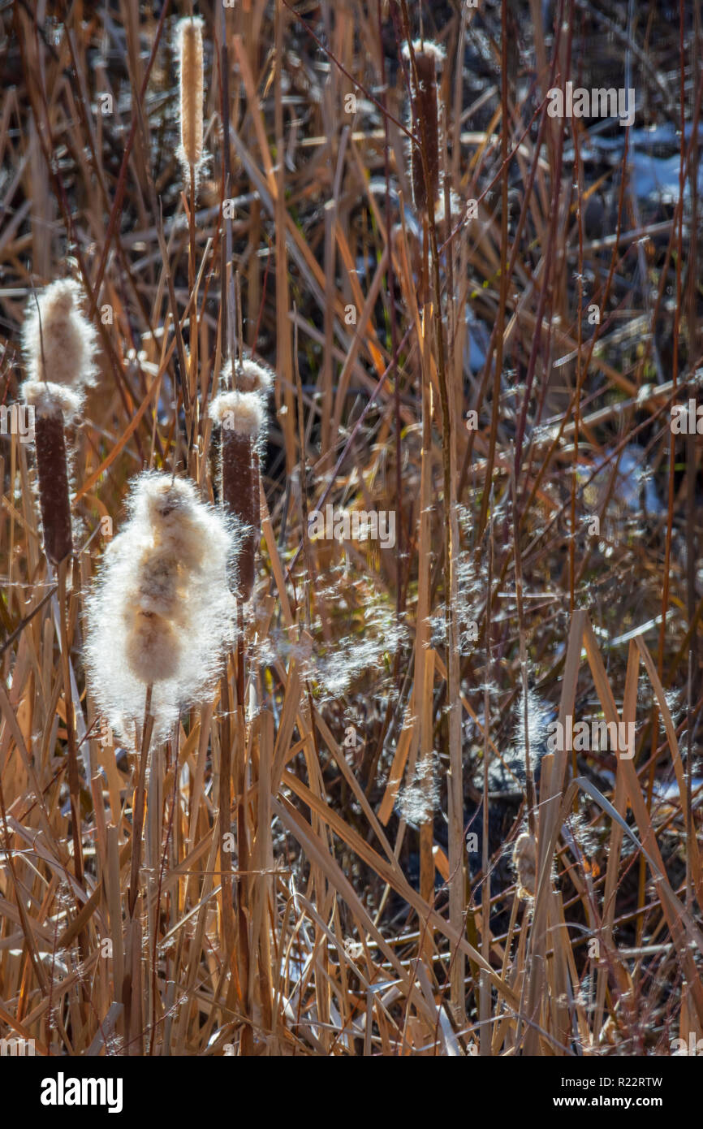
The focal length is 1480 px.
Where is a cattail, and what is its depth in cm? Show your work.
Location: (57, 399)
Edges: (54, 564), (61, 279)
Span in pixels = sqrt((61 - 54)**2 + (564 - 279)**2) = 285 px
True span ~ 19.1 cm
Distance = focal length * true span / span in pixels = 1480 * 19.1 / 285 = 99.2 cm
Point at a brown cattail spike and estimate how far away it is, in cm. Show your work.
Location: (242, 475)
Edges: (237, 392), (246, 599)
Span in pixels = sqrt((246 - 237)**2 + (599 - 392)**2) = 207 px
True span ~ 13.1 cm
Distance = focal length * true span / span in pixels = 1480 * 13.1 / 207 = 93.7 cm
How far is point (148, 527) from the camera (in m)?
0.844
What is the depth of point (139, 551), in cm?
84.8
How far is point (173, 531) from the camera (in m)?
0.834
